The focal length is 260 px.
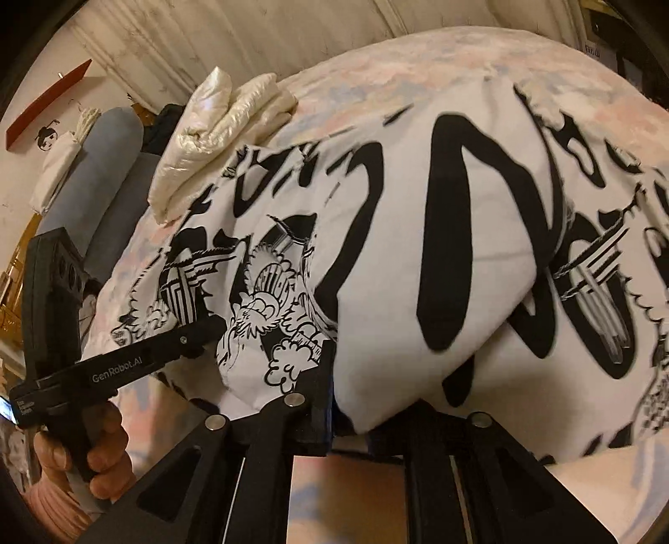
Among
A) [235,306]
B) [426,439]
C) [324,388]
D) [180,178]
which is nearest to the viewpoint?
[426,439]

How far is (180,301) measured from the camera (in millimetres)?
213

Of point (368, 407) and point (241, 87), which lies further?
point (241, 87)

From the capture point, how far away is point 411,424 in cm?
6.6

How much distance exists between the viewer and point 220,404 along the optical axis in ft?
0.65

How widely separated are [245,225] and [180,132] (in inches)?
14.69

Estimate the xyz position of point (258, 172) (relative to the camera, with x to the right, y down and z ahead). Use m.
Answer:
(-0.098, -0.134, 0.283)

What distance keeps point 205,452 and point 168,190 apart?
0.58 m

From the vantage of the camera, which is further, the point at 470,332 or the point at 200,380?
the point at 200,380

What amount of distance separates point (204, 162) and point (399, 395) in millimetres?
517

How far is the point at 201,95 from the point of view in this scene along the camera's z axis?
412mm

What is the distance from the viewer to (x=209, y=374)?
0.725 ft

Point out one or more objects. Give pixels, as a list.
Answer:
- grey bolster [100, 168]
- garment [460, 209]

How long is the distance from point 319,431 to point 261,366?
0.377 ft

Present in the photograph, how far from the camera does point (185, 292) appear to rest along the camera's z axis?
21.5cm

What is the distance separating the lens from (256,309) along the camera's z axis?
19.5 cm

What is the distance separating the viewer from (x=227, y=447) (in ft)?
0.19

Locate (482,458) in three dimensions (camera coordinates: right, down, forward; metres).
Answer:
(0.038, 0.046, 0.048)
